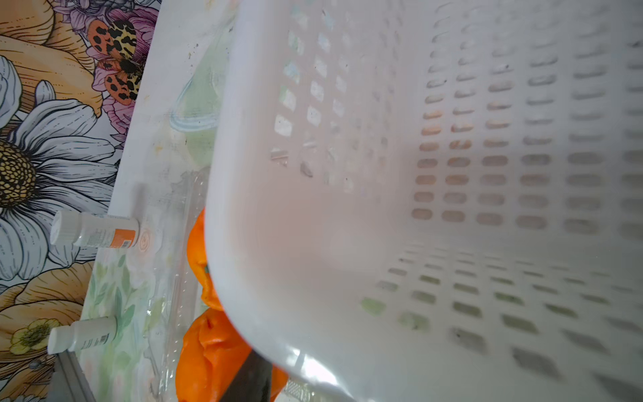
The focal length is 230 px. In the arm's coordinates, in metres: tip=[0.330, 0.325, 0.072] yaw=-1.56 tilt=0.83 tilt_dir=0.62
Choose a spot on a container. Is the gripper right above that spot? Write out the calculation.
Container: pixel (425, 207)
Spot straight below the gripper: (364, 311)
Error right in the picture: about 0.039 m
Error up in the picture: about 0.058 m
Picture right, in the arm's axes = (cos(yaw), sin(yaw)) = (cos(-1.56), sin(-1.56)) = (0.011, -1.000)
Picture up, in the arm's axes = (-sin(yaw), cos(yaw)) = (1.000, 0.011)
Move = error right * picture right + error up * picture up = 0.039 * (0.011, -1.000) + 0.058 * (1.000, 0.011) = (0.058, -0.038) m
Target = tip + move = (0.330, 0.325) + (0.058, -0.038) = (0.388, 0.287) m
Length of the move = sqrt(0.058^2 + (-0.038)^2) = 0.069 m
Lined up (within 0.02 m)? 0.069 >= 0.02, so no
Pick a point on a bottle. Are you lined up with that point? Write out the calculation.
Bottle: pixel (85, 229)
Spot straight below the gripper: (364, 311)
Error right in the picture: about -0.341 m
Error up in the picture: about 0.060 m
Picture right, in the arm's axes = (cos(yaw), sin(yaw)) = (cos(-1.56), sin(-1.56)) = (0.011, -1.000)
Picture up, in the arm's axes = (-sin(yaw), cos(yaw)) = (1.000, 0.011)
Move = error right * picture right + error up * picture up = -0.341 * (0.011, -1.000) + 0.060 * (1.000, 0.011) = (0.056, 0.342) m
Target = tip + move = (0.330, 0.325) + (0.056, 0.342) = (0.386, 0.667) m
Length of the move = sqrt(0.056^2 + 0.342^2) = 0.347 m
Lined up (within 0.02 m)? 0.347 >= 0.02, so no
